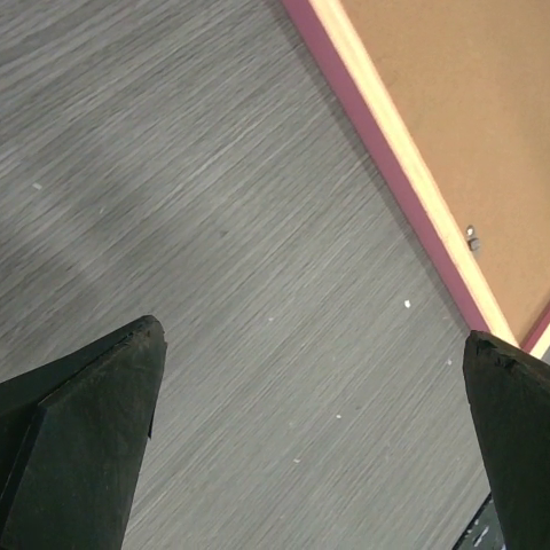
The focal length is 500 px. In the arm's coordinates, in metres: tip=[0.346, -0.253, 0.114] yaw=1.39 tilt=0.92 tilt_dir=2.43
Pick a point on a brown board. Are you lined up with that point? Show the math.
Brown board: at (520, 103)
Spot straight below the gripper: (199, 294)
Gap right in the picture ≈ 0.218 m
Gap up in the picture ≈ 0.113 m
Picture right, in the arm's axes = (cos(yaw), sin(yaw)) = (cos(1.39), sin(1.39)) = (0.180, 0.984)
Picture up, in the arm's axes = (-sin(yaw), cos(yaw)) = (-0.984, 0.180)
Move = gap right × picture right + gap up × picture up = 0.218 × (0.180, 0.984) + 0.113 × (-0.984, 0.180) = (-0.072, 0.235) m
Target = tip + move = (0.346, -0.253) + (-0.072, 0.235) = (0.274, -0.018) m
Length of the move = √((-0.072)² + 0.235²) = 0.246 m
Lined up (within 0.02 m)? 0.246 ≥ 0.02, so no
